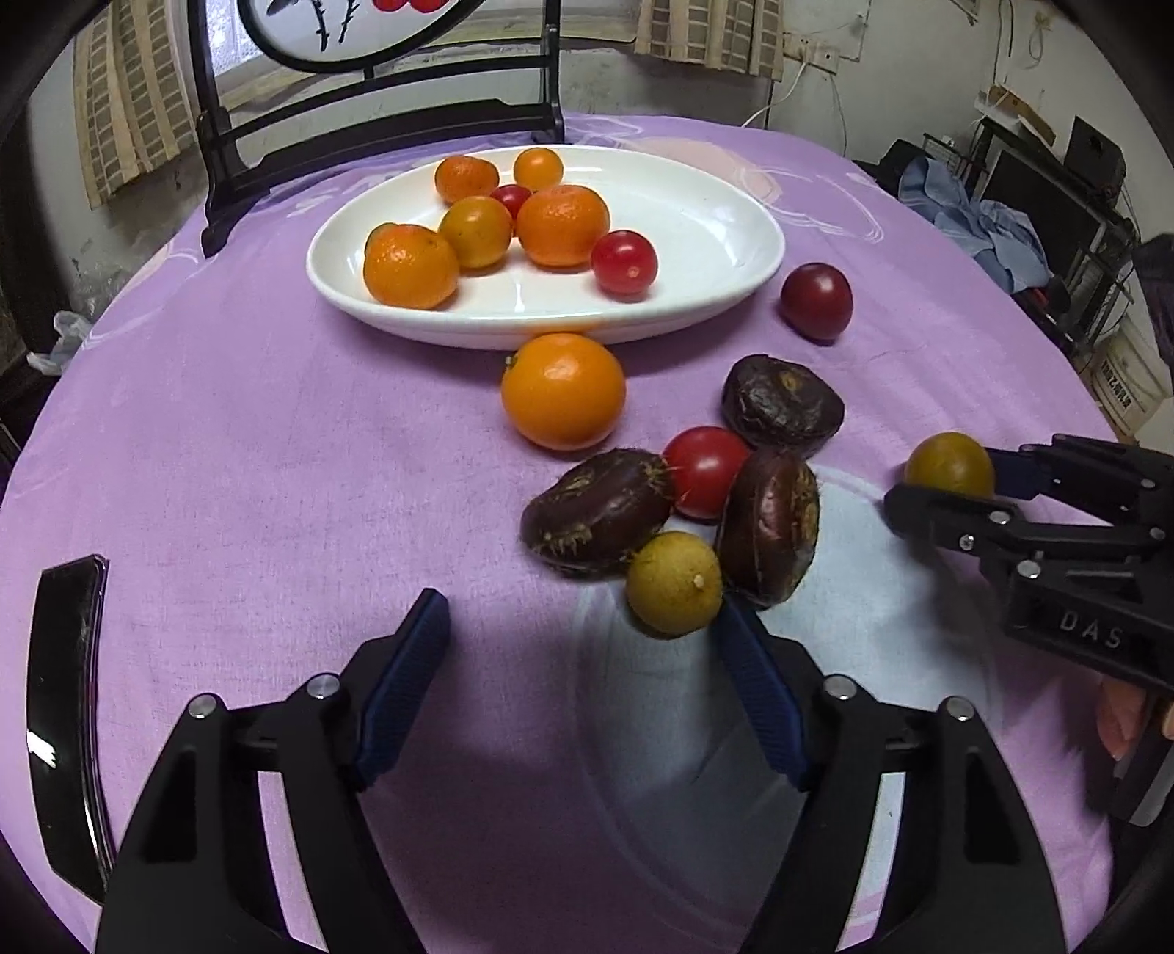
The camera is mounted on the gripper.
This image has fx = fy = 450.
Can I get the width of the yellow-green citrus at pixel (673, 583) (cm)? About 2.5 cm.
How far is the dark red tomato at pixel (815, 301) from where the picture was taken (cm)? 18.0 cm, roughly.
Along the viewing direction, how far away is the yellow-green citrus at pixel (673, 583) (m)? It's roughly 0.104 m from the lens.
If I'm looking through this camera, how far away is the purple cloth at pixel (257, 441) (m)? About 0.148 m.
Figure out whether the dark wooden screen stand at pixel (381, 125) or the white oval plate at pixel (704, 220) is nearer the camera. Closer: the white oval plate
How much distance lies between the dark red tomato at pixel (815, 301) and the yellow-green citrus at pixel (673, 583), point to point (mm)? I'd say 161 mm.
